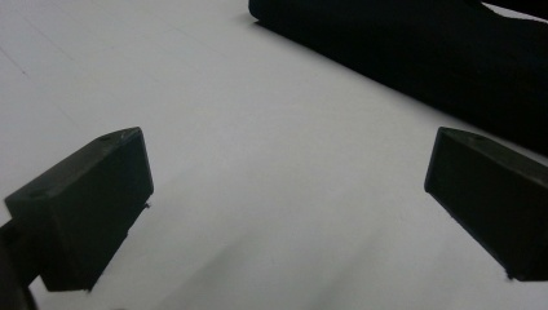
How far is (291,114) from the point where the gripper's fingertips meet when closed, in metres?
0.088

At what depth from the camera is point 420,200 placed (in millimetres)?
154

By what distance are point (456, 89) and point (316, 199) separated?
0.143 meters

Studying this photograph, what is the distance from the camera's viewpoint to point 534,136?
0.186m

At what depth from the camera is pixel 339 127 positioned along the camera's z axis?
0.188 metres

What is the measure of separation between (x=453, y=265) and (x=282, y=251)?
0.080 m

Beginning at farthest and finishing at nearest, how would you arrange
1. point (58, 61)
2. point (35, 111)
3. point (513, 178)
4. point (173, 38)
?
point (173, 38) → point (58, 61) → point (35, 111) → point (513, 178)

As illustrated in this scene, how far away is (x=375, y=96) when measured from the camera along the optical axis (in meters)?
0.219

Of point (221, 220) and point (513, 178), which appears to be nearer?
point (513, 178)

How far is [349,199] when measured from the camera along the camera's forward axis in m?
0.149

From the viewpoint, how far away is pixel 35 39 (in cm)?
22.2

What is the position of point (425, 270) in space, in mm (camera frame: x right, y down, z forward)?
(69, 52, 127)

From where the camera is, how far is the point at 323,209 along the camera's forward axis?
14.3 cm

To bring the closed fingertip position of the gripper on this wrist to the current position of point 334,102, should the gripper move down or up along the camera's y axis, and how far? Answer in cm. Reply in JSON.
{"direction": "up", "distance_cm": 3.4}

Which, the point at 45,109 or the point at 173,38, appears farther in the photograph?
the point at 173,38

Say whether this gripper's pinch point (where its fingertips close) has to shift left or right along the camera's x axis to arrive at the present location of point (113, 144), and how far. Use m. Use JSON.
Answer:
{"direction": "left", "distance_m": 0.046}

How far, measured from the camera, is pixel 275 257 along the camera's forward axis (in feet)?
0.404

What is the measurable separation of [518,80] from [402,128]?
3.14 inches

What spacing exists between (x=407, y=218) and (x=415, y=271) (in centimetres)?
2.8

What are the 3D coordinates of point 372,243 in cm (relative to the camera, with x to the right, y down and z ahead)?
(4.7, 4.2, 13.3)

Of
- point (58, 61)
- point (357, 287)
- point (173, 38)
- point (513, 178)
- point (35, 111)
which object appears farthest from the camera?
point (173, 38)

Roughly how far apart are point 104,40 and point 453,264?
288 mm

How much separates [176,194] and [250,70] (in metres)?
0.125

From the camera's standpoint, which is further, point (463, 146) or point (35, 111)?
point (35, 111)

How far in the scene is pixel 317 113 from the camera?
0.642ft

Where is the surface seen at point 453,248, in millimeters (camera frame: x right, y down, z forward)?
(87, 46, 136)

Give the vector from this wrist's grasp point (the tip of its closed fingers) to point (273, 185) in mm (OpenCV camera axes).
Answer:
(-5, 21, 42)
